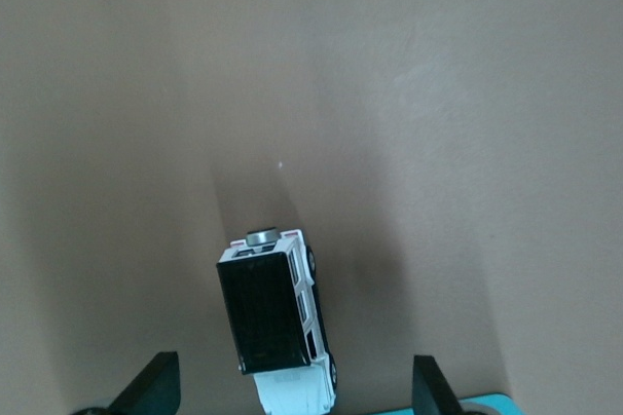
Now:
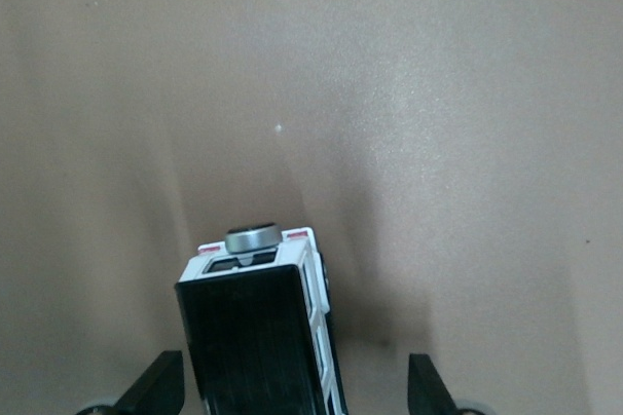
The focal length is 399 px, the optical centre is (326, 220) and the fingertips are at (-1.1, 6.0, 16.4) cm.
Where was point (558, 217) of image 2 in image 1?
[470, 221]
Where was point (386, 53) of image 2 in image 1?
[349, 114]
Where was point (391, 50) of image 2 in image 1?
[352, 112]
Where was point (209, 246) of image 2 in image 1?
[236, 242]
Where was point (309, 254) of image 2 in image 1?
[297, 246]
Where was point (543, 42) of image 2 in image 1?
[459, 105]
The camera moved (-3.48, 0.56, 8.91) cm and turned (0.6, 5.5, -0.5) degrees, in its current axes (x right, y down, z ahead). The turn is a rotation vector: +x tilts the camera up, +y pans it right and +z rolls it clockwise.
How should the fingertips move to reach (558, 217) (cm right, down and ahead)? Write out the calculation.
Match in image 1: (470, 221)
Lens distortion: small
Corrected for the turn = (470, 221) rotated by (-0.6, -5.5, 0.5) degrees = (428, 226)
Parallax in x = 428 − 558 = -130 px
Pixels from centre = 428 − 326 = 102 px
Depth = (focal length × move right − pixels from centre × move ahead) ÷ parallax = (399 × (-3.48) − 102 × 8.91) ÷ (-130) = (-1388.52 − 908.82) ÷ (-130) = -2297.34 ÷ (-130) = 17.7 cm
Right of the camera = (x − centre x) × depth ÷ focal length = (558 − 326) × 17.7 ÷ 399 = 10.3 cm
Down from the camera = (y − centre y) × depth ÷ focal length = (217 − 220) × 17.7 ÷ 399 = -0.1 cm
From the fingertips = (right, down, depth) − fingertips = (10.3, -0.1, 17.7) − (-1.1, 6.0, 16.4) = (11.4, -6.1, 1.3) cm
Between the fingers? no
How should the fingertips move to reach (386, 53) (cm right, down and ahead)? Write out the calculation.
Match in image 1: (349, 114)
Lens distortion: small
Corrected for the turn = (349, 114) rotated by (-0.6, -5.5, 0.5) degrees = (312, 119)
Parallax in x = 312 − 386 = -74 px
Pixels from centre = 312 − 326 = -14 px
Depth = (focal length × move right − pixels from centre × move ahead) ÷ parallax = (399 × (-3.48) − (-14) × 8.91) ÷ (-74) = (-1388.52 − (-124.74)) ÷ (-74) = -1263.78 ÷ (-74) = 17.1 cm
Right of the camera = (x − centre x) × depth ÷ focal length = (386 − 326) × 17.1 ÷ 399 = 2.6 cm
Down from the camera = (y − centre y) × depth ÷ focal length = (53 − 220) × 17.1 ÷ 399 = -7.2 cm
From the fingertips = (right, down, depth) − fingertips = (2.6, -7.2, 17.1) − (-1.1, 6.0, 16.4) = (3.7, -13.2, 0.7) cm
Between the fingers? no
